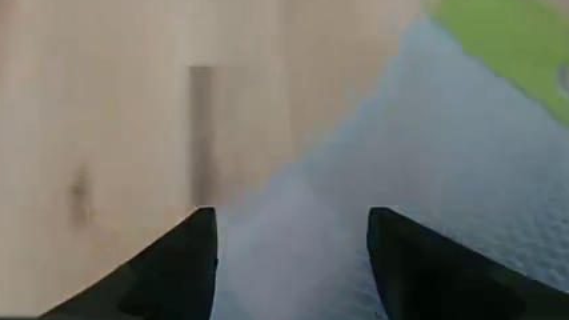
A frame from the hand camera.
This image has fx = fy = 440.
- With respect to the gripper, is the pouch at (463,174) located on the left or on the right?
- right
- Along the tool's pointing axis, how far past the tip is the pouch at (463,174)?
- 5.9 centimetres
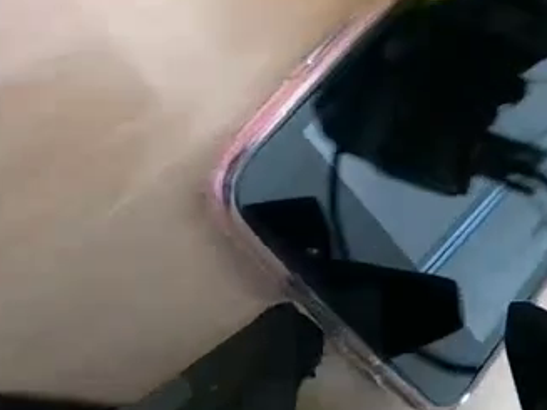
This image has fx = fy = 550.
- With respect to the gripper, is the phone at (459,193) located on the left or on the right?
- right
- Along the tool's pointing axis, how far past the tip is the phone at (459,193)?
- 1.2 centimetres
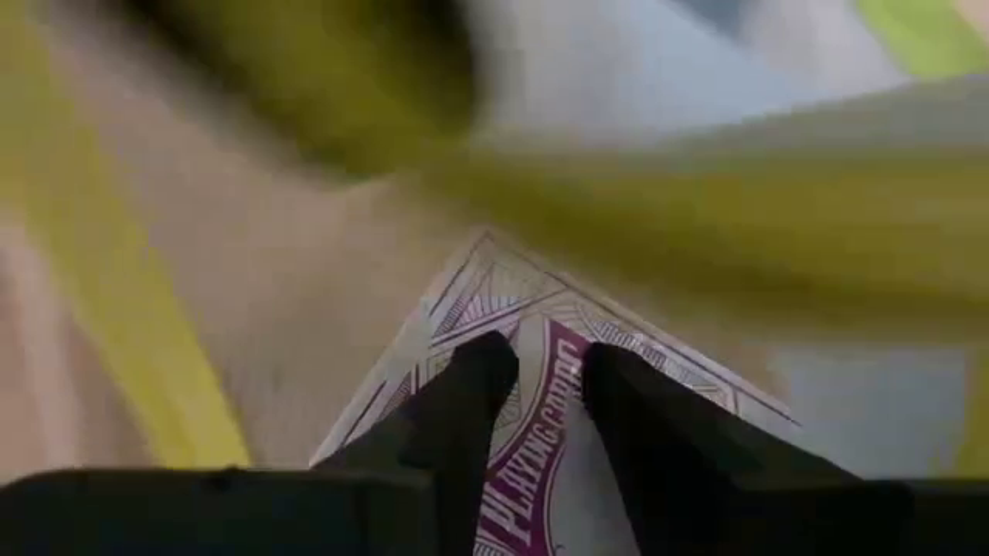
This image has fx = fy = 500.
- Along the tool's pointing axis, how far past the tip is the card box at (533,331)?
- 0.5 centimetres
